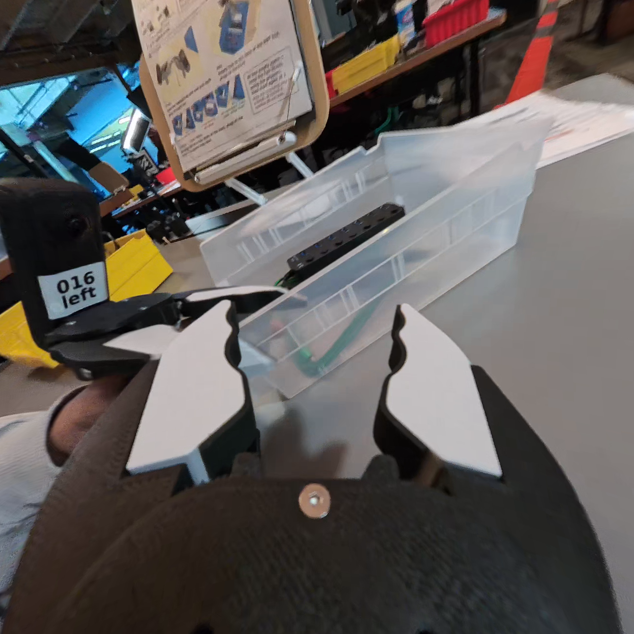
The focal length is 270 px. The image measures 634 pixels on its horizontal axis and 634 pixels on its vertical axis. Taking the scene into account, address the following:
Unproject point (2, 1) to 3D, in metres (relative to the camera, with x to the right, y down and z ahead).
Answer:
(-4.475, -4.494, 3.785)

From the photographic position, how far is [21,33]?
451.9cm

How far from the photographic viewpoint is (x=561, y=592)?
43 mm

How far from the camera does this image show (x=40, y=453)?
181 millimetres

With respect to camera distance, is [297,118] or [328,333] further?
[297,118]

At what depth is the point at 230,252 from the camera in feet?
1.13

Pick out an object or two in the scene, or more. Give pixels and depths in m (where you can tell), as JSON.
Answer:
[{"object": "clear plastic bin", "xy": [456, 219]}, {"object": "yellow bin", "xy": [133, 260], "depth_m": 0.539}, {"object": "grey table", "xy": [548, 326], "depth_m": 0.194}, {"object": "black USB hub", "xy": [346, 236], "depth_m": 0.349}, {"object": "instruction sheet", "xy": [229, 82], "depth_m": 0.420}]

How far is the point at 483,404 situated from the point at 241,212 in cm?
80.2

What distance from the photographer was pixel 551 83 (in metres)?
2.45

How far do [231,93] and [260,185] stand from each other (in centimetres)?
180.6

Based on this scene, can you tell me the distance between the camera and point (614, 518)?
0.400 ft

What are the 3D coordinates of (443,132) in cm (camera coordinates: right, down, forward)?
(12.7, -18.4, 26.6)

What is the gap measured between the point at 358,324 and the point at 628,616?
18.3cm

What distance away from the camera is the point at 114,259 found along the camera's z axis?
20.00 inches

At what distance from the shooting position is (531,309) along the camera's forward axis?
0.21 m

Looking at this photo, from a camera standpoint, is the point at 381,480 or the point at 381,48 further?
the point at 381,48

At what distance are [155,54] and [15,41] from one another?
25.118 ft

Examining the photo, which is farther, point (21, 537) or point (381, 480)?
point (21, 537)
